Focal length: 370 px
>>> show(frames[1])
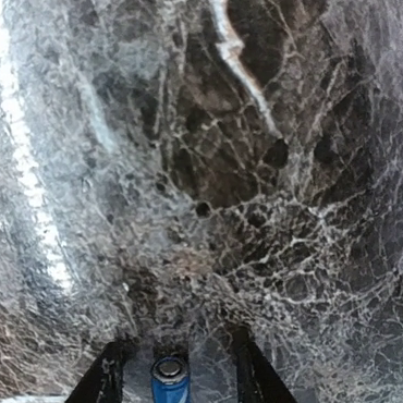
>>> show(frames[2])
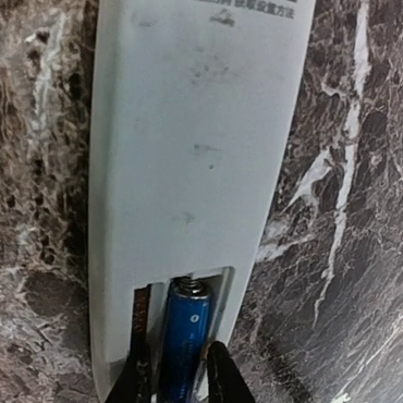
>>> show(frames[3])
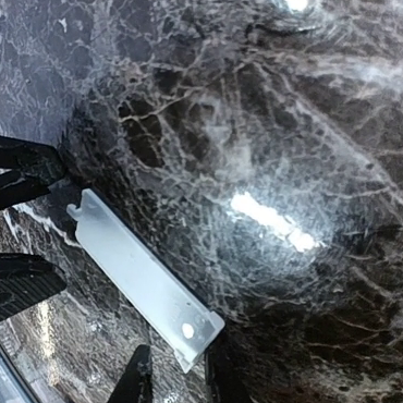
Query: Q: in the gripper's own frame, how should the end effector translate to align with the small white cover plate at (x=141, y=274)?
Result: Lining up the fingers on the small white cover plate at (x=141, y=274) means moving them 0.011 meters left and 0.014 meters up.
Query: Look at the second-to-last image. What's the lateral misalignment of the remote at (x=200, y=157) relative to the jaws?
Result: The left-right offset of the remote at (x=200, y=157) with respect to the end effector is 0.004 meters right.
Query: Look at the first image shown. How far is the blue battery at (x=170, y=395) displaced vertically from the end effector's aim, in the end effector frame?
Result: The up/down offset of the blue battery at (x=170, y=395) from the tool axis, in the tool frame, is 0.009 meters down.
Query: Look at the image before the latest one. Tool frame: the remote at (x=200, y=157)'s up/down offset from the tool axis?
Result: Measured in the wrist cam image, the remote at (x=200, y=157)'s vertical distance from the end effector's aim line is 0.061 meters up.
